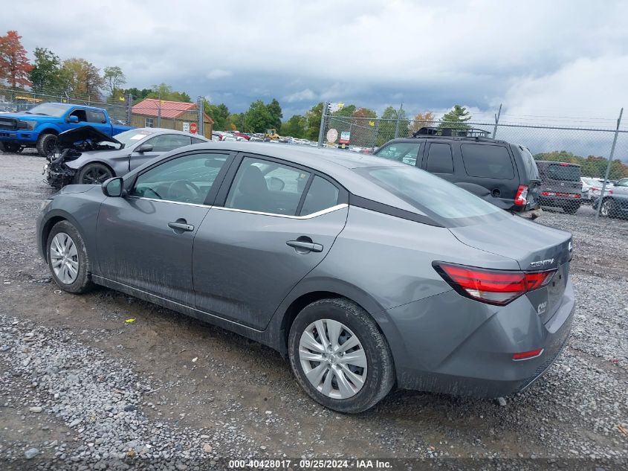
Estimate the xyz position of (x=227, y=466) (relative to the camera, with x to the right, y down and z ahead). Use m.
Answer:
(-0.44, 1.17, 2.35)

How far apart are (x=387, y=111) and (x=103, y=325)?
14286mm

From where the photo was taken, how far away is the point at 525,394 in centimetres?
320

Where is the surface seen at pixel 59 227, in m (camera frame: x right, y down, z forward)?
(-2.31, -0.07, 4.20)

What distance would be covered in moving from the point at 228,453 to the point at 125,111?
24.3 meters

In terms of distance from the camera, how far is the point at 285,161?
10.5ft

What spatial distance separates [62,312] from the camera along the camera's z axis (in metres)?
3.93

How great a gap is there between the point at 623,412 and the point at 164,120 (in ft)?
96.3

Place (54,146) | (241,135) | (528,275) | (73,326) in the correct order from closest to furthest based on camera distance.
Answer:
(528,275) → (73,326) → (54,146) → (241,135)

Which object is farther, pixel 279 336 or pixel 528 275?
pixel 279 336

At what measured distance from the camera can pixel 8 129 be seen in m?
15.1

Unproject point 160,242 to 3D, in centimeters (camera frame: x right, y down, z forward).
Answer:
(-115, 5, 347)

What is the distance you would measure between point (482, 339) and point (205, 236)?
1909 millimetres

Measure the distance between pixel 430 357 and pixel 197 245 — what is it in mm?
1747

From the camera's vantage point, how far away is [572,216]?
1448 cm

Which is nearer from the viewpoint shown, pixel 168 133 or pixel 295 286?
pixel 295 286

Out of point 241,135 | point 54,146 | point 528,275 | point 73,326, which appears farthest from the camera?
point 241,135

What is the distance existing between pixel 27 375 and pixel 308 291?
1910mm

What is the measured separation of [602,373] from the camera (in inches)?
140

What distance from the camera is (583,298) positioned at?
5402mm

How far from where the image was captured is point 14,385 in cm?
287

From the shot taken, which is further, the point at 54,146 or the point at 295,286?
the point at 54,146

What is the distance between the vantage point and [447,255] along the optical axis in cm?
241
